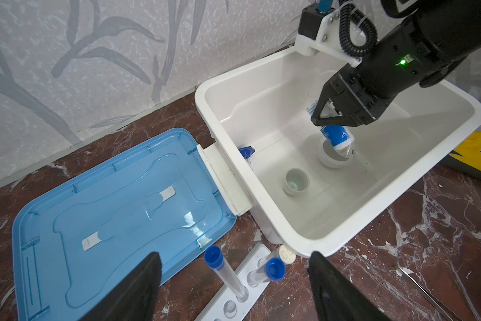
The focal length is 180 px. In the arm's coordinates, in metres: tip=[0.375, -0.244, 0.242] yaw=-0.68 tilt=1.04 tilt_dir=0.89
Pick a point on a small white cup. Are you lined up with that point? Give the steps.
Small white cup: pixel (296, 182)
Where the gripper would land, going straight down: (233, 273)
Error right in the image ≈ 0.117 m
Error up in the image ≈ 0.138 m
Image right, in the arm's axes = (cos(yaw), sin(yaw)) = (cos(-0.68), sin(-0.68)) = (0.778, -0.629)
Image up, in the arm's axes = (-sin(yaw), cos(yaw)) = (0.629, 0.778)
Move = error right × image right + error up × image up = 0.117 × (0.778, -0.629) + 0.138 × (0.629, 0.778) = (0.178, 0.034) m
Goal = tip + move = (0.375, -0.244) + (0.178, 0.034) = (0.553, -0.210) m
Distance to move = √(0.178² + 0.034²) = 0.181 m
Lined up (within 0.02 m)? 0.181 ≥ 0.02, so no
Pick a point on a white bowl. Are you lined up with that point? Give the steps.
White bowl: pixel (330, 159)
Where the gripper would land, going straight down: (233, 273)
Error right in the image ≈ 0.189 m
Error up in the image ≈ 0.178 m
Image right, in the arm's axes = (cos(yaw), sin(yaw)) = (cos(-0.68), sin(-0.68)) = (0.778, -0.629)
Image up, in the arm's axes = (-sin(yaw), cos(yaw)) = (0.629, 0.778)
Move = error right × image right + error up × image up = 0.189 × (0.778, -0.629) + 0.178 × (0.629, 0.778) = (0.259, 0.020) m
Goal = tip + move = (0.375, -0.244) + (0.259, 0.020) = (0.634, -0.224) m
Distance to move = √(0.259² + 0.020²) = 0.260 m
Lined up (within 0.02 m)? 0.260 ≥ 0.02, so no
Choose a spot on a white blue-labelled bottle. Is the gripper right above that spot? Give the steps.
White blue-labelled bottle: pixel (337, 136)
Where the gripper would land, going straight down: (233, 273)
Error right in the image ≈ 0.163 m
Error up in the image ≈ 0.169 m
Image right, in the arm's axes = (cos(yaw), sin(yaw)) = (cos(-0.68), sin(-0.68)) = (0.778, -0.629)
Image up, in the arm's axes = (-sin(yaw), cos(yaw)) = (0.629, 0.778)
Move = error right × image right + error up × image up = 0.163 × (0.778, -0.629) + 0.169 × (0.629, 0.778) = (0.233, 0.029) m
Goal = tip + move = (0.375, -0.244) + (0.233, 0.029) = (0.608, -0.215) m
Distance to move = √(0.233² + 0.029²) = 0.235 m
Lined up (within 0.02 m)? 0.235 ≥ 0.02, so no
